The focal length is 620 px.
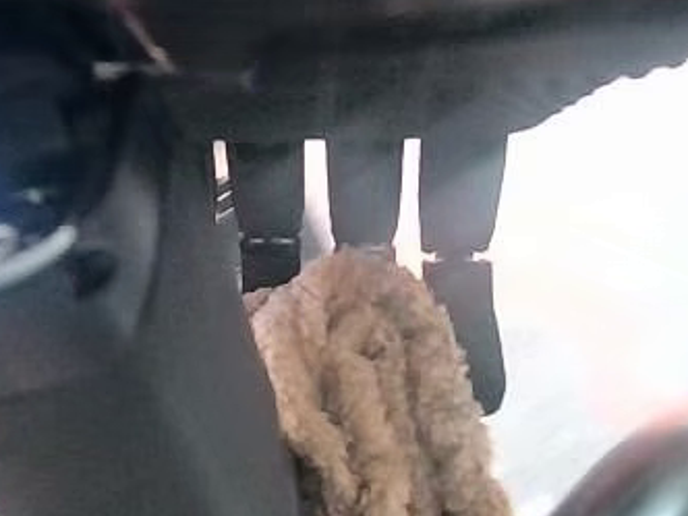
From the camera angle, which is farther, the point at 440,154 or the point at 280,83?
the point at 440,154

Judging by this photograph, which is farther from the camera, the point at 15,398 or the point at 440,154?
the point at 440,154

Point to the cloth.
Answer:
[396,479]

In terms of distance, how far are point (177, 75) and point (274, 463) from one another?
0.046 metres

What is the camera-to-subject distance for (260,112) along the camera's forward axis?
2.44 inches

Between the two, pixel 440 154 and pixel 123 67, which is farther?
pixel 440 154

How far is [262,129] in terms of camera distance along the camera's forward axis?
6.5 cm

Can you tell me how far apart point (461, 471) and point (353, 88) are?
5.3cm

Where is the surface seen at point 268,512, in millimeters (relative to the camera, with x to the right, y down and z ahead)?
(-9, 31, 72)

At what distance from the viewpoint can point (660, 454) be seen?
0.137 meters

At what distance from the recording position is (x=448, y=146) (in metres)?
0.100

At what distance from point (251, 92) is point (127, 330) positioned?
0.025 metres

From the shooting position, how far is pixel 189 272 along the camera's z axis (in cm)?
5.9

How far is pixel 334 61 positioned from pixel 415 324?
4.7 cm

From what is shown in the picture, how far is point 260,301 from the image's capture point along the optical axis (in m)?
0.104

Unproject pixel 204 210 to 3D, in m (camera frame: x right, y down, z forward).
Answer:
(-0.015, -0.005, 0.064)

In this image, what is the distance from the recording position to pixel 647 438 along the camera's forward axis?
141mm

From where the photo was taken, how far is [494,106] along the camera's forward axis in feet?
0.216
